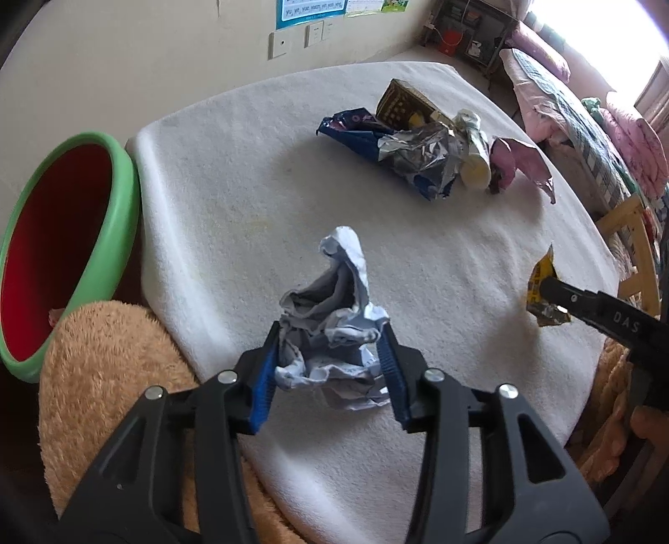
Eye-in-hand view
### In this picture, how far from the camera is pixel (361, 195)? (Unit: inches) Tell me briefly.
The distance between the lens and pixel (361, 195) is 7.6 inches.

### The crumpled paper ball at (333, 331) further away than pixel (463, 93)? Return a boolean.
False

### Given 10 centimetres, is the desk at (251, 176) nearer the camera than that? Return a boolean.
False

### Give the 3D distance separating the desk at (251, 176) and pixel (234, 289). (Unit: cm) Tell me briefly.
The real-world distance between the desk at (251, 176) and pixel (234, 289) is approximately 9.2 centimetres.

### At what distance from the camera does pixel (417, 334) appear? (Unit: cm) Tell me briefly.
The range from the camera to pixel (417, 334) is 15.8 centimetres.

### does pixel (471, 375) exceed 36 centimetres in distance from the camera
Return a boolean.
False

